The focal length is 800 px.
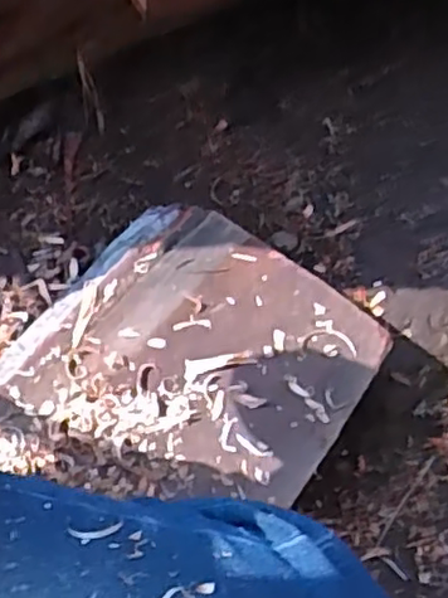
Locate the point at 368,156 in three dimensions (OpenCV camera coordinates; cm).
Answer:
(18.7, -18.3, 104.8)

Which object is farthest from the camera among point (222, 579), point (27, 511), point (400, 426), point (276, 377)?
point (400, 426)

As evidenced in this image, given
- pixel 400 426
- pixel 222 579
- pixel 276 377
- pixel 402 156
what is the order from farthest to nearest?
pixel 402 156 > pixel 400 426 > pixel 276 377 > pixel 222 579

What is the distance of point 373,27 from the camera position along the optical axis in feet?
3.649

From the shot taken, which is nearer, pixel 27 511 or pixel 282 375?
pixel 27 511

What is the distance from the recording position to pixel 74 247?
2.954 feet

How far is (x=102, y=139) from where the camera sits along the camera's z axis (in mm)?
962

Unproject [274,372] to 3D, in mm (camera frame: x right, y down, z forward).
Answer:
(50, 72, 781)

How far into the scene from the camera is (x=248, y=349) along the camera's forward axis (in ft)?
2.592

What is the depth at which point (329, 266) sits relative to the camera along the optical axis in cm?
97.2

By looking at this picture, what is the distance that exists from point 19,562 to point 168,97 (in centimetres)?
79.9

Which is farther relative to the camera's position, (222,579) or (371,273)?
(371,273)

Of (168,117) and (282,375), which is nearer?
(282,375)

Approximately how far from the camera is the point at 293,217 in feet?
3.270

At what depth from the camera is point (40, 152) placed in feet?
3.091

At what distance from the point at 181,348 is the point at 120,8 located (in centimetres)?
38.4

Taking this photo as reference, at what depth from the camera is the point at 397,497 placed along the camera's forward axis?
0.920 meters

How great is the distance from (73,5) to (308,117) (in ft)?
1.094

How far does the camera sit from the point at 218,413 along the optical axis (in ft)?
2.481

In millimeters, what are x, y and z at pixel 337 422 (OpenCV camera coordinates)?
(111, 120, 770)

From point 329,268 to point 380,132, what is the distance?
8.65 inches

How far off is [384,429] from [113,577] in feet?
2.351

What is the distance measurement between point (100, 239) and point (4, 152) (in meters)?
0.145
